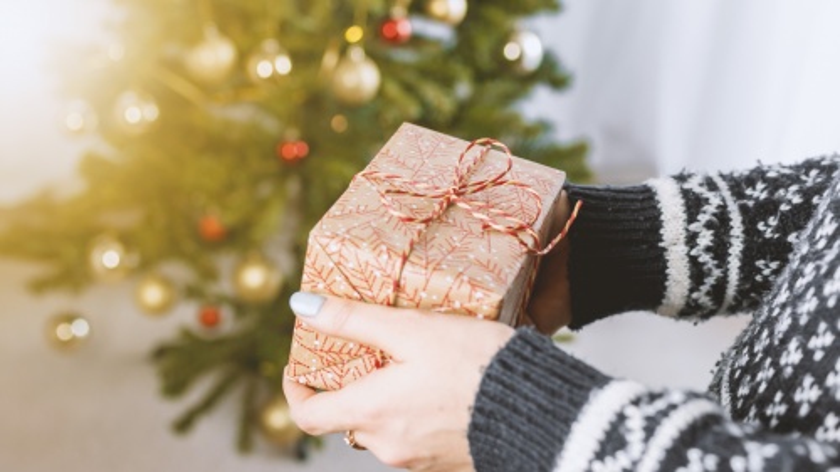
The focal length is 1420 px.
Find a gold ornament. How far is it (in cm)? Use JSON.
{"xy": [357, 78], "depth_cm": 131.9}
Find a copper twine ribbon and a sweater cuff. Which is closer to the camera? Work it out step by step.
Copper twine ribbon: pixel (466, 204), depth ≈ 80.9 cm
Sweater cuff: pixel (615, 252), depth ≈ 90.1 cm
Depths: 80.9 < 90.1
Answer: copper twine ribbon
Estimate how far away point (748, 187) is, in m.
0.882
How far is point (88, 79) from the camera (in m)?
1.429
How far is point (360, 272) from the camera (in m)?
0.770
